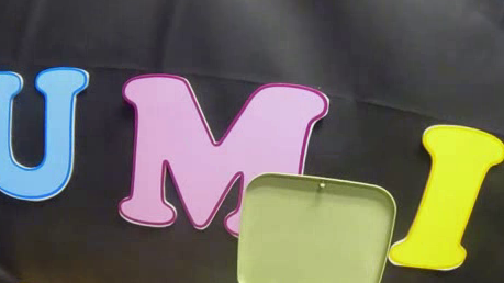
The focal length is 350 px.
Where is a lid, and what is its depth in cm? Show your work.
Location: (316, 221)
Edge pixels: (240, 231), (386, 252)
Span in pixels = √((386 − 240)² + (252 − 231)²) = 148 px
Real span ≈ 19.2 cm
Distance from the camera = focal length × real span / span in pixels = 350 × 19.2 / 148 = 45.4 cm
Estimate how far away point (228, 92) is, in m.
0.549
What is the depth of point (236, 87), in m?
0.546
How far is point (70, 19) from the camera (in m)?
0.516
